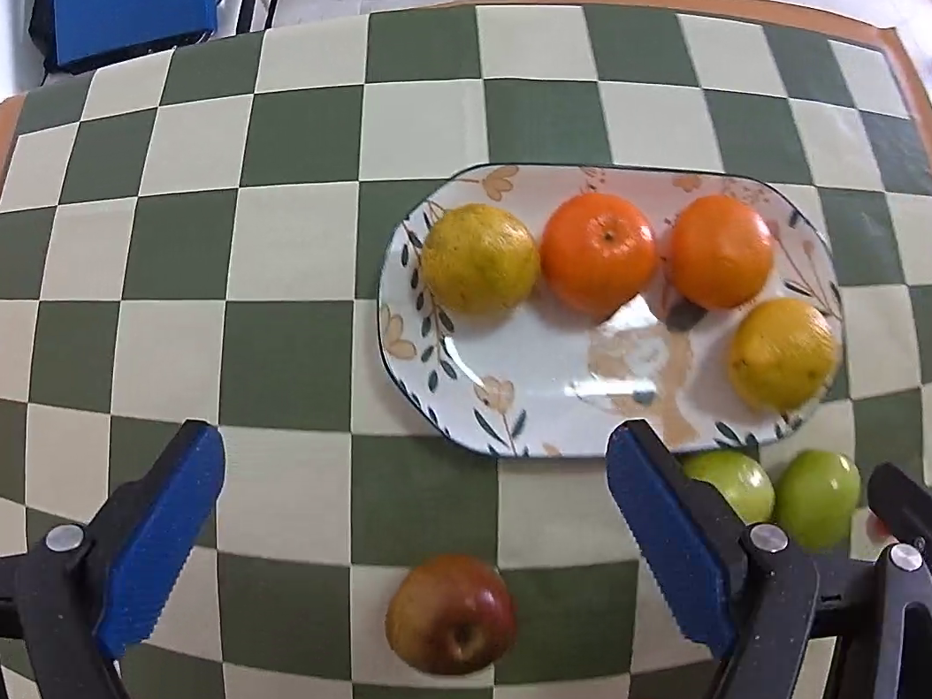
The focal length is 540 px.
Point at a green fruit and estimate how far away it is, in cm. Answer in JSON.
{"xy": [735, 474], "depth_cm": 21.9}
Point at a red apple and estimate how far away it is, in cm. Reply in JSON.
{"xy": [450, 622], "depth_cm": 20.2}
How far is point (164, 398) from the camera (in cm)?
29.8
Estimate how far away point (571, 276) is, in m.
0.25
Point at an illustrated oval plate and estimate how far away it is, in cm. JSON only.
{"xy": [538, 378], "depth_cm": 27.8}
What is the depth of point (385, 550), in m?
0.26
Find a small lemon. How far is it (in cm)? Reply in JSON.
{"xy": [479, 262], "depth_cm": 24.6}
